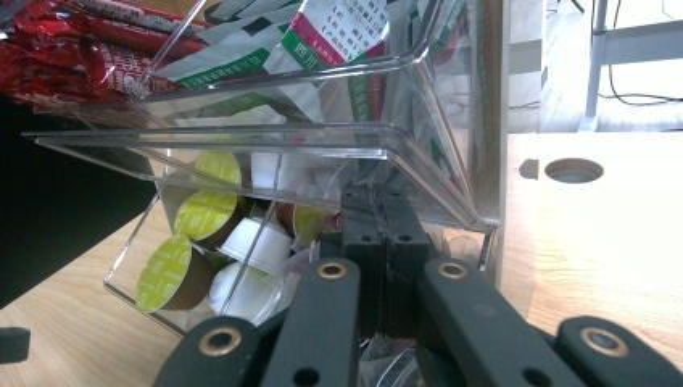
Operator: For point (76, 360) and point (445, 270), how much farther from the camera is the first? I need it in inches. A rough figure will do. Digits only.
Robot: 9
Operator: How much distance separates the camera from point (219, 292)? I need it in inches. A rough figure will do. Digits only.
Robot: 9
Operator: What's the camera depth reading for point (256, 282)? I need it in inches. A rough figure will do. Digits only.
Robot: 9
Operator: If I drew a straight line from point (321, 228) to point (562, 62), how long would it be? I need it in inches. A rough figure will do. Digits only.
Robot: 108
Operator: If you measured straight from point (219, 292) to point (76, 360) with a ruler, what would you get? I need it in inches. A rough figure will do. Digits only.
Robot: 8
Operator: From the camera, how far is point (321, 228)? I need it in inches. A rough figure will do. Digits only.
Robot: 9
